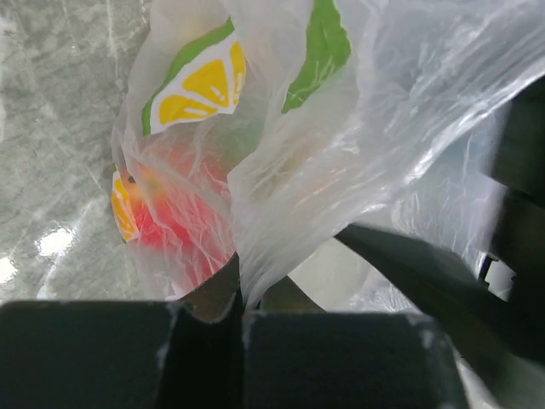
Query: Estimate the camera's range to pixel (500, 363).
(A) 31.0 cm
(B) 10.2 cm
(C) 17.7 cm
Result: B
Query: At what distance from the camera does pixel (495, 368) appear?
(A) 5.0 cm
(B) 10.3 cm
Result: B
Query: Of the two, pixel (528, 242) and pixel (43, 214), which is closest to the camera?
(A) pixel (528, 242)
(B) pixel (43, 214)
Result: A
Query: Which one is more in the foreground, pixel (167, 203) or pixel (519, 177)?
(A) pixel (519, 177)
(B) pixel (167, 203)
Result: A
